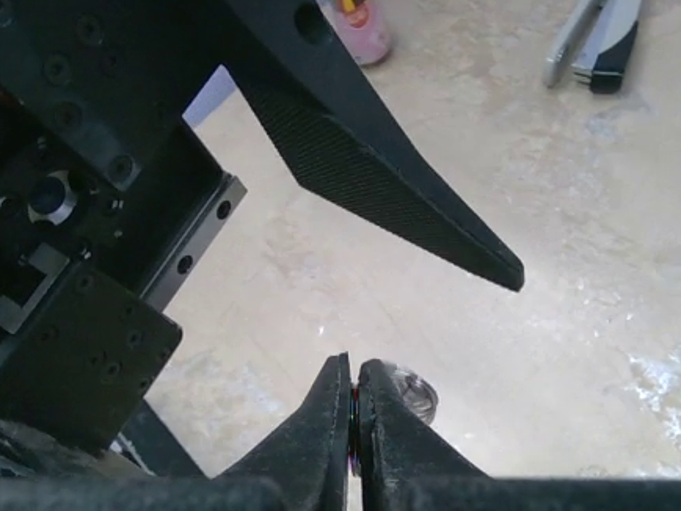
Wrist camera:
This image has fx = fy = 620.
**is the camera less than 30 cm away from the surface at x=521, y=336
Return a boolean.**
False

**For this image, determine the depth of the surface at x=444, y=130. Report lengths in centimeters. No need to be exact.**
56 cm

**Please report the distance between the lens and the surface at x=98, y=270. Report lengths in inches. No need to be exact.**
6 in

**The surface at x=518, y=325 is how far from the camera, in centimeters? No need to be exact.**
44 cm

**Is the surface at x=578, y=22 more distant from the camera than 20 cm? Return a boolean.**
True

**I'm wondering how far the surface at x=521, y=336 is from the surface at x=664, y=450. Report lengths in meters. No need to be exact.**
0.12 m

